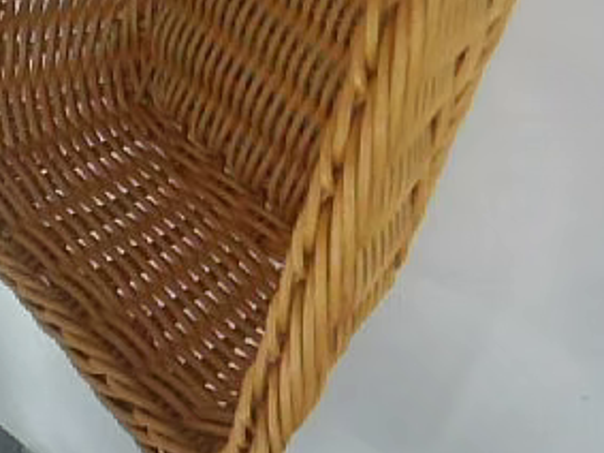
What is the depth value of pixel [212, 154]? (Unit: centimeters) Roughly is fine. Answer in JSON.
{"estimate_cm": 38}
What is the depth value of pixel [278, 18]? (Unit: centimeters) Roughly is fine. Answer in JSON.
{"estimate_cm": 34}
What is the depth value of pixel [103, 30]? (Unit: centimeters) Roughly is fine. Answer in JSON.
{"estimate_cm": 37}
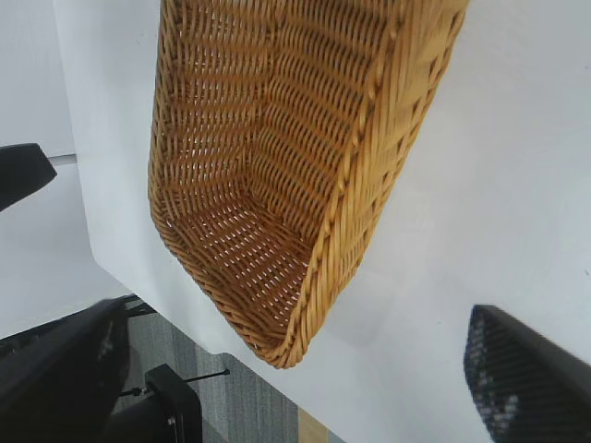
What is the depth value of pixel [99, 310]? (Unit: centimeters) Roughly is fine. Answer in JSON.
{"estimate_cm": 11}
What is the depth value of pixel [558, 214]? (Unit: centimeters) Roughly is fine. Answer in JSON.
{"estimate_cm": 24}
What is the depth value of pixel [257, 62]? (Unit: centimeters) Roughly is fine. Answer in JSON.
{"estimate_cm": 35}
